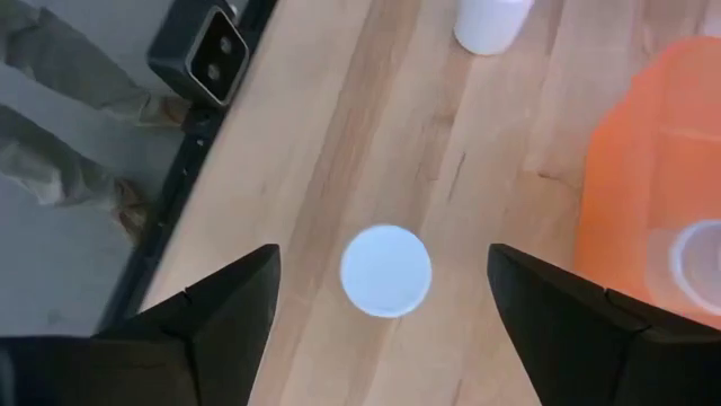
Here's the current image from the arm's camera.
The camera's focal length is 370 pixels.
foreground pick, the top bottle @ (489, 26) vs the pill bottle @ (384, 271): The pill bottle.
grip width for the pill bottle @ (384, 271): 4 centimeters.
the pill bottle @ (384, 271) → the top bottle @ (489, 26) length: 16 centimeters.
